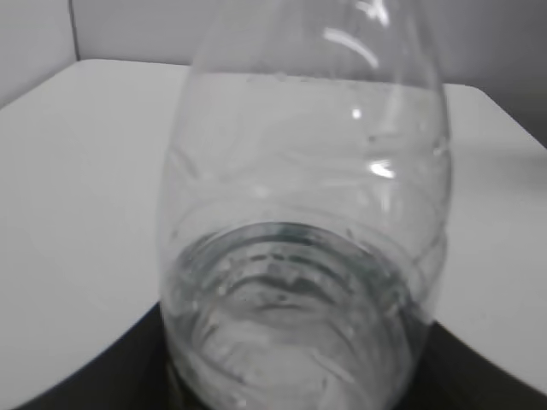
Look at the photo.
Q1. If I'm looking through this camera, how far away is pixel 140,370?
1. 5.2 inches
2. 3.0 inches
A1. 2. 3.0 inches

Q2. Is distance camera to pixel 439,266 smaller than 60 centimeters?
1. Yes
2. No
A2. 1. Yes

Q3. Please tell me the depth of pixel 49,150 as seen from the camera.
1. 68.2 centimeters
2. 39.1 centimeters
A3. 2. 39.1 centimeters

